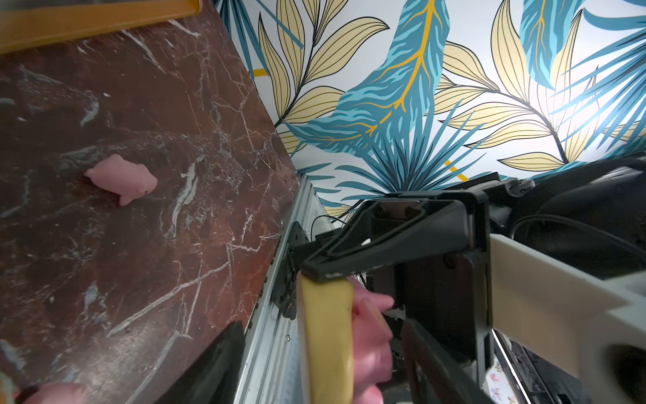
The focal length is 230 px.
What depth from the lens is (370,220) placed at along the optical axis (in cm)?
14.5

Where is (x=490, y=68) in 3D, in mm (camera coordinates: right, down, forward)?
(394, -293, 532)

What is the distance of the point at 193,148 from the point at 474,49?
0.621m

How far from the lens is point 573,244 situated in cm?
13.9

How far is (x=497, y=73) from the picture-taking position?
53.6cm

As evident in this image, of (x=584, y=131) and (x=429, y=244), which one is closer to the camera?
(x=429, y=244)

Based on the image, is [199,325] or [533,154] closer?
[199,325]

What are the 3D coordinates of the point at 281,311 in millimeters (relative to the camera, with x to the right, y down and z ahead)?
(-71, 180, 395)

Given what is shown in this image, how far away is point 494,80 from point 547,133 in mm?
214

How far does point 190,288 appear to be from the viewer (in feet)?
0.837

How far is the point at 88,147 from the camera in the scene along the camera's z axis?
20.3 centimetres

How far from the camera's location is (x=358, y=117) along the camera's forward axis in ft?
2.029

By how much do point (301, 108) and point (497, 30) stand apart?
1.551 feet

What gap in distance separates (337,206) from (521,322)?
2.186 ft

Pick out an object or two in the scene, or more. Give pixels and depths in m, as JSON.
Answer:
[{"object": "piglet", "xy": [122, 178], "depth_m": 0.200}]

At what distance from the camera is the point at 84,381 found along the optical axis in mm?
161

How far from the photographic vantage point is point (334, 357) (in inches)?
2.98

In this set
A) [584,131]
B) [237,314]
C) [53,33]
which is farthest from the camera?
[584,131]
